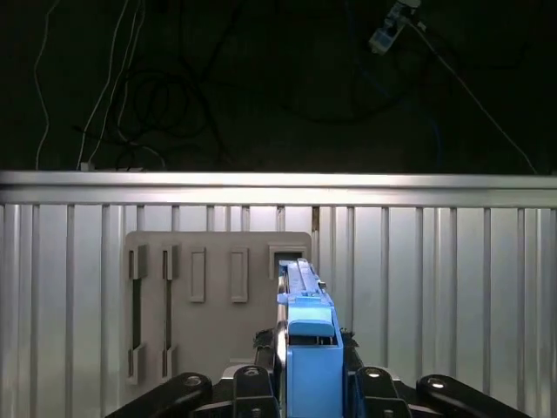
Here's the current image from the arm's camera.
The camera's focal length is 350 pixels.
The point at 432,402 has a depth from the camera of 10.1 cm.
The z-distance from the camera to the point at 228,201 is 39.2 cm.
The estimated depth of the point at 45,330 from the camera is 38.6 cm.
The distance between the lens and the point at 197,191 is 39.2 cm.
